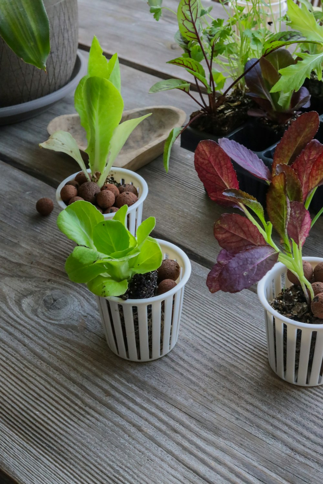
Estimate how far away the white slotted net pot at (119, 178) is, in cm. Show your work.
Edge pixels: (56, 189), (141, 219)
Actual size ≈ 6.0 cm
Apparent size = √((141 - 56)² + (219 - 189)²) = 90 px
Focal length ≈ 990 px
Distance = focal length · actual size / apparent size = 990 · 6.0 / 90 = 66.0 cm
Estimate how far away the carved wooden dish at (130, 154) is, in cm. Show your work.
Edge pixels: (47, 132), (185, 120)
Actual size ≈ 10.5 cm
Apparent size = √((185 - 47)² + (132 - 120)²) = 139 px
Distance = focal length · actual size / apparent size = 990 · 10.5 / 139 = 74.8 cm
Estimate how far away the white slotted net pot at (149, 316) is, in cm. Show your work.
Edge pixels: (157, 238), (157, 359)
Actual size ≈ 7.0 cm
Apparent size = 359 - 238 = 121 px
Distance = focal length · actual size / apparent size = 990 · 7.0 / 121 = 57.3 cm
